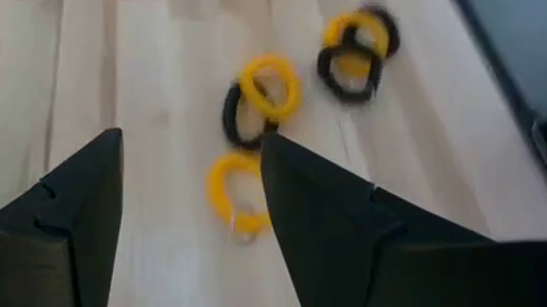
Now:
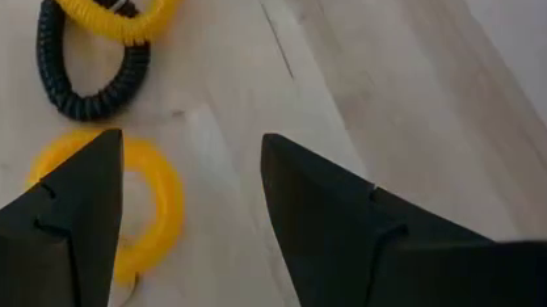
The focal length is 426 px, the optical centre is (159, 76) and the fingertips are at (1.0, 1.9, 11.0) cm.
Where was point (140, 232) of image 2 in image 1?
[260, 210]
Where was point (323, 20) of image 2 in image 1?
[370, 137]
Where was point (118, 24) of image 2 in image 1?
[269, 107]
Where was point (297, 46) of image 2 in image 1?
[353, 145]
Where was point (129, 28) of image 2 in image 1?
[271, 111]
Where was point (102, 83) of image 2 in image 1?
[252, 135]
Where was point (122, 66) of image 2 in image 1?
[265, 129]
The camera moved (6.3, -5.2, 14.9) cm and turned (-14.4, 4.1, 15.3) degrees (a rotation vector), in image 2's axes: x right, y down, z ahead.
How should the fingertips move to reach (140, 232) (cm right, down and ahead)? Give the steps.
Same point in image 1: (260, 210)
Lens distortion: small
Without the rotation = (260, 210) rotated by (14.4, -4.1, -15.3) degrees = (241, 73)
Shift in y = 73 - 232 = -159 px
Pixels from centre = 73 - 76 = -3 px
Depth = (focal length × move down - pixels from centre × move ahead) / shift = (426 × (-5.2) - (-3) × 14.9) / (-159) = (-2215.2 - (-44.7)) / (-159) = -2170.5 / (-159) = 13.7 cm
Right of the camera = (x - centre x) × depth / focal length = (140 - 159) × 13.7 / 426 = -0.6 cm
Down from the camera = (y - centre y) × depth / focal length = (232 - 76) × 13.7 / 426 = 5.0 cm
Offset = (right, down, depth) - fingertips = (-0.6, 5.0, 13.7) - (1.0, 1.9, 11.0) = (-1.6, 3.1, 2.7) cm
Would closing now pinch that exact spot? no
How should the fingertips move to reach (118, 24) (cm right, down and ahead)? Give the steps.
Same point in image 1: (269, 107)
Lens distortion: small
Without the rotation = (269, 107) rotated by (14.4, -4.1, -15.3) degrees = (229, -26)
Shift in x = 229 - 118 = 111 px
Pixels from centre = 229 - 159 = 70 px
Depth = (focal length × move right - pixels from centre × move ahead) / shift = (426 × 6.3 - 70 × 14.9) / 111 = (2683.8 - 1043) / 111 = 1640.8 / 111 = 14.8 cm
Right of the camera = (x - centre x) × depth / focal length = (118 - 159) × 14.8 / 426 = -1.4 cm
Down from the camera = (y - centre y) × depth / focal length = (24 - 76) × 14.8 / 426 = -1.8 cm
Offset = (right, down, depth) - fingertips = (-1.4, -1.8, 14.8) - (1.0, 1.9, 11.0) = (-2.4, -3.7, 3.8) cm
Would closing now pinch that exact spot? no
